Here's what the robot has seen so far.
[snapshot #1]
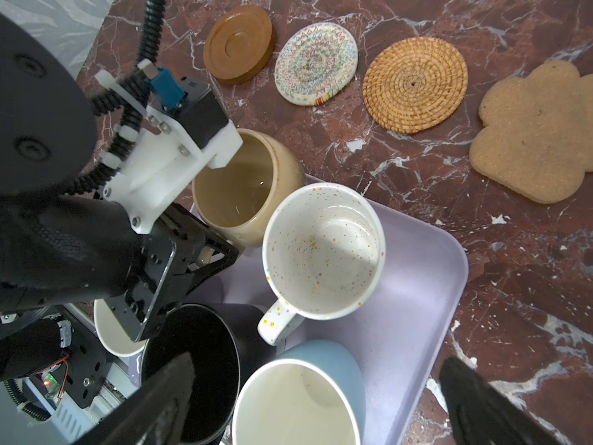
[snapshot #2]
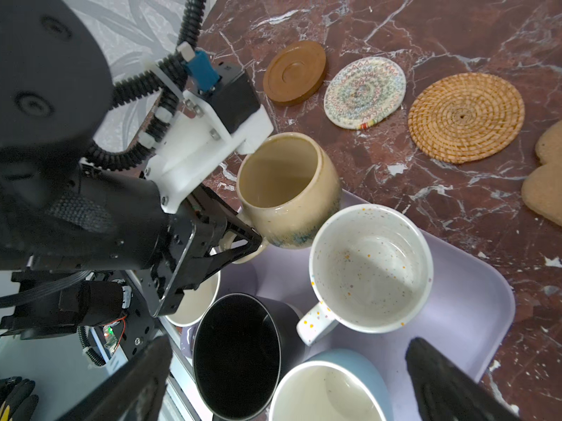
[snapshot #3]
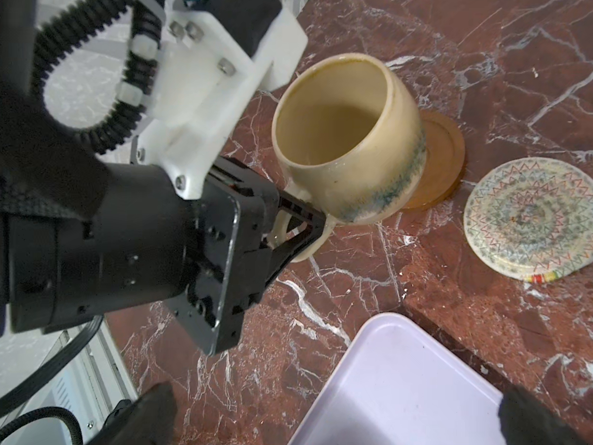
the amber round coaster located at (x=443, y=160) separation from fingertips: 28 centimetres
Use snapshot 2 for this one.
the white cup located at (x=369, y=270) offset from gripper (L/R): right by 10 centimetres
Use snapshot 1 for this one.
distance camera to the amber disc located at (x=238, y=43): 35 centimetres
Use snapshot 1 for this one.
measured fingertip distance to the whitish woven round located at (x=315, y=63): 32 centimetres
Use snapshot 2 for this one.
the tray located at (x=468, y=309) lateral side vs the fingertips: right
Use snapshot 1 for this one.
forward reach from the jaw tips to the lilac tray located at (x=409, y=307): 12 centimetres
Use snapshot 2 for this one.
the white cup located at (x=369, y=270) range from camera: 26 centimetres
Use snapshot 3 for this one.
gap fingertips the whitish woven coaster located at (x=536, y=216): 26 centimetres
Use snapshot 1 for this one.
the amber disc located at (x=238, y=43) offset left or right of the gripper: left by 10 centimetres
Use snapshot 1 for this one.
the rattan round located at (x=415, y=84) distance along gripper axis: 25 centimetres
